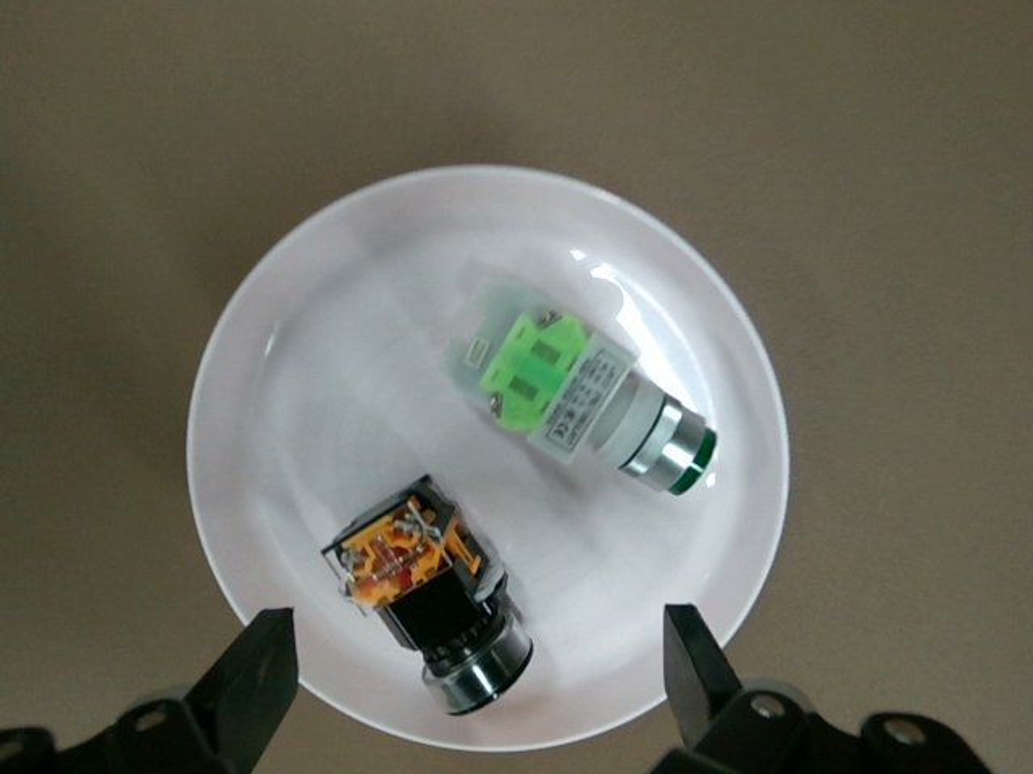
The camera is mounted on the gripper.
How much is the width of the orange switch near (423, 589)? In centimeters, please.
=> 4.0 centimeters.
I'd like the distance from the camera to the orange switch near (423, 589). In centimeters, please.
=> 18.4 centimeters.
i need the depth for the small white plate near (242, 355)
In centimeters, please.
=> 19.4 centimeters.
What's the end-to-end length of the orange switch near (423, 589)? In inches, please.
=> 2.7 inches.
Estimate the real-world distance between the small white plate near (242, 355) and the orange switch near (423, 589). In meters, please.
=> 0.091 meters.
